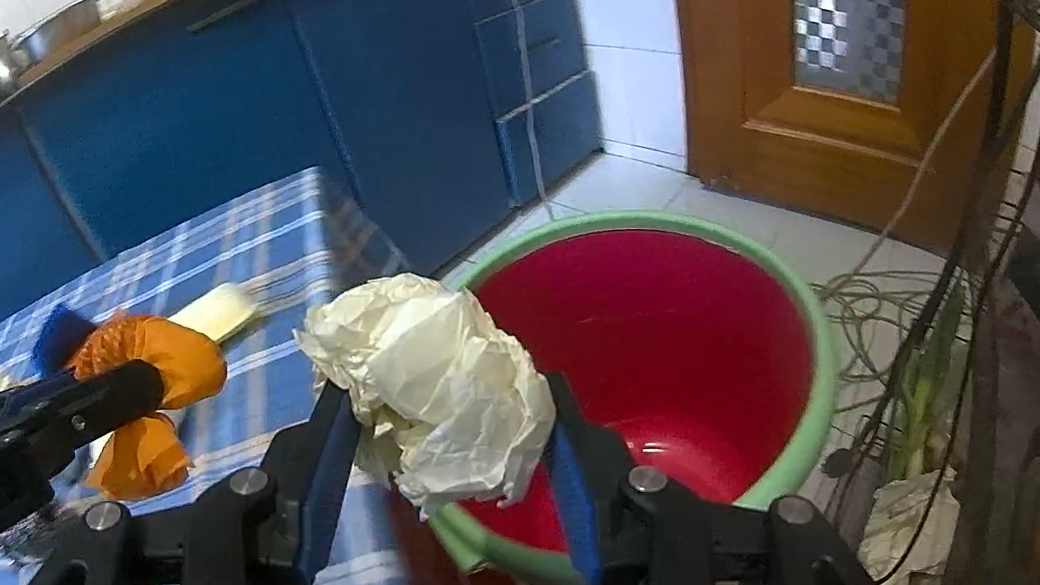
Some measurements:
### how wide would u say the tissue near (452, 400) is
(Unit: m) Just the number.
0.040

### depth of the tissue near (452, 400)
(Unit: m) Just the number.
0.098

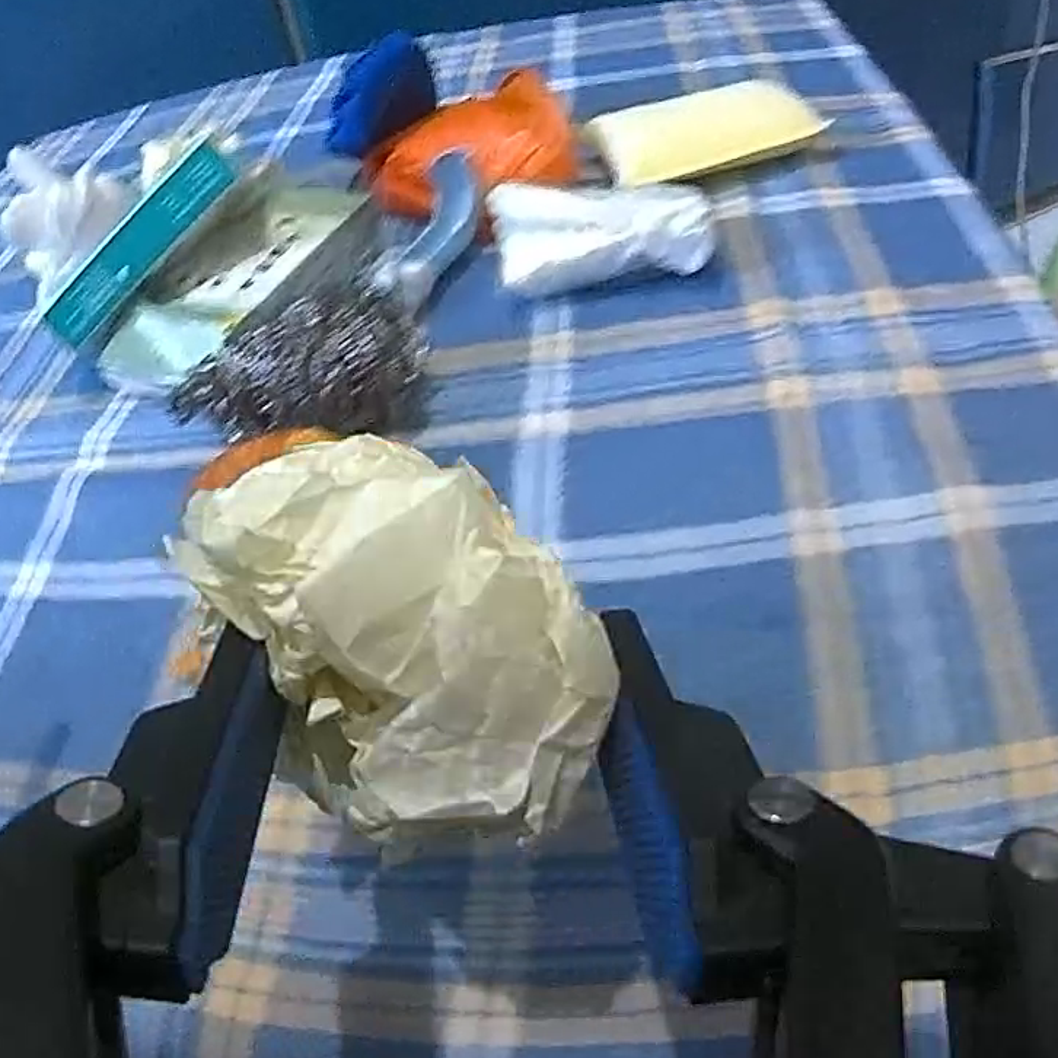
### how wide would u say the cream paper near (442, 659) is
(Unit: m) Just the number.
0.037

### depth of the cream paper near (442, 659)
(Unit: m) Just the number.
0.099

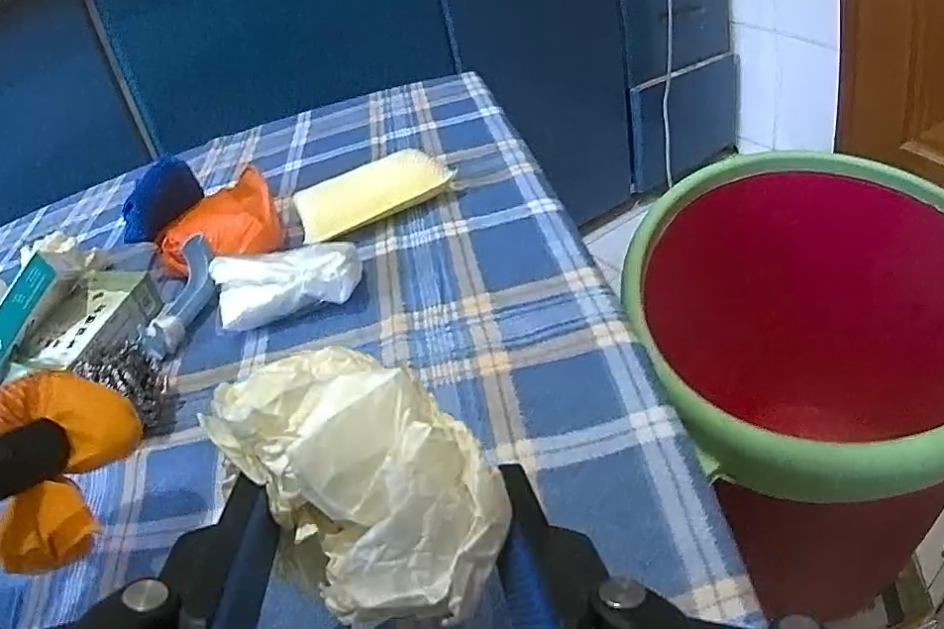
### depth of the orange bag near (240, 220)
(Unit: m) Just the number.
0.335

